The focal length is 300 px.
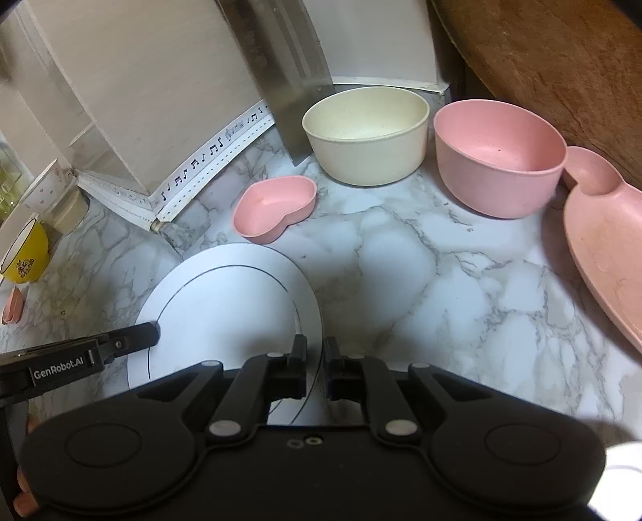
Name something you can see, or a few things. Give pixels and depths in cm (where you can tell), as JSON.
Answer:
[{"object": "pink divided plate", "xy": [605, 236]}, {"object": "cream bowl", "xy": [364, 134]}, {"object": "pink heart-shaped dish", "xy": [277, 208]}, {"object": "pink bowl", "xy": [497, 156], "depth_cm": 22.7}]

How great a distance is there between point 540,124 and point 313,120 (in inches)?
8.27

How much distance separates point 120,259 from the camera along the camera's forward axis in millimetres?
312

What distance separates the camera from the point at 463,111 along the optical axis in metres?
0.209

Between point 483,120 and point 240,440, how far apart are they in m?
0.286

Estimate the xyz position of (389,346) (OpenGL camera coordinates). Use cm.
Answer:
(4.6, -4.4, -17.4)

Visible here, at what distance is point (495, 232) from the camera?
197mm

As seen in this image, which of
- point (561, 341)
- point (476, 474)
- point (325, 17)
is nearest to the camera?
point (476, 474)

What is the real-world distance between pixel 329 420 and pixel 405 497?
0.115 meters

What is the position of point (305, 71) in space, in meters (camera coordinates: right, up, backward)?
(-0.009, 0.208, -0.259)

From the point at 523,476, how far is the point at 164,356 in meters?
0.214

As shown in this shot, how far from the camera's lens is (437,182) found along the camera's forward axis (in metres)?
0.241

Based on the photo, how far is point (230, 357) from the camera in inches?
7.19

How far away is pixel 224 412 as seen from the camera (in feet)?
0.204

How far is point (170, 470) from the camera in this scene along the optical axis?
0.040 metres

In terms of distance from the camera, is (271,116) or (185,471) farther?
(271,116)

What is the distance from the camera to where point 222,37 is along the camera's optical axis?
19.6 cm

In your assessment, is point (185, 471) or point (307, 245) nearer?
point (185, 471)
